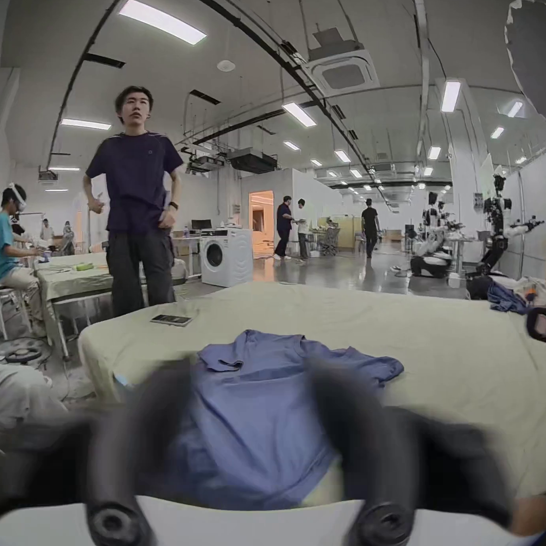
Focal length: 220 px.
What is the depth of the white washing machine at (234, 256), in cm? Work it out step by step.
Physical span ≈ 78.1 cm
Endpoints: (201, 258), (252, 256)
Span in the image = √((252 − 201)² + (258 − 256)²) = 51 px
Distance from the camera = focal length × physical span / span in the image = 220 × 78.1 / 51 = 336.9 cm
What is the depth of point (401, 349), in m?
0.517
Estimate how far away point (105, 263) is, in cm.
167.1
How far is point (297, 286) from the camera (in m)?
1.343
